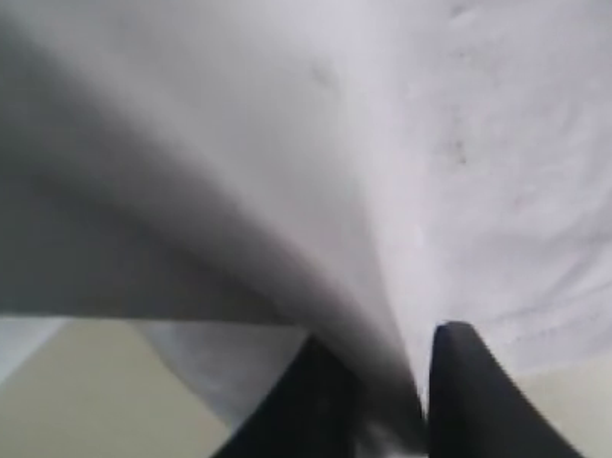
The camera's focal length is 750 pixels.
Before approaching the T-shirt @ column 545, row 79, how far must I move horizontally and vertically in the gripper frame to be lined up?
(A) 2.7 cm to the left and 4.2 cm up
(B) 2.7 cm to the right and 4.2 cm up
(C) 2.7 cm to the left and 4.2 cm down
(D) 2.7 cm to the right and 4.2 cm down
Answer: B
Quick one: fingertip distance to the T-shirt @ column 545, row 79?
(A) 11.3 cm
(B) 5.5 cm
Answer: B
